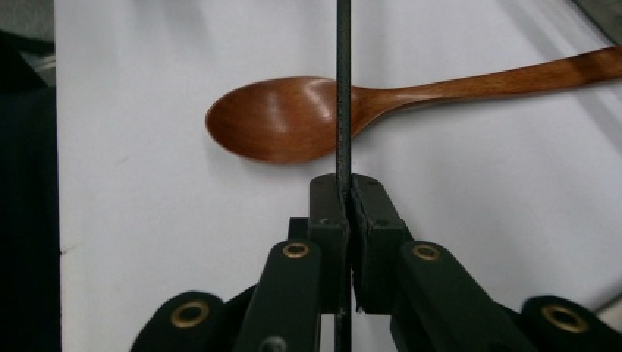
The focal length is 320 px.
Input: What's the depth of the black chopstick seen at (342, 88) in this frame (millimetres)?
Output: 97 millimetres
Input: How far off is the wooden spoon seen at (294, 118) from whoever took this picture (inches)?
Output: 5 inches
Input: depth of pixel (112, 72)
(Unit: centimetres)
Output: 17 centimetres
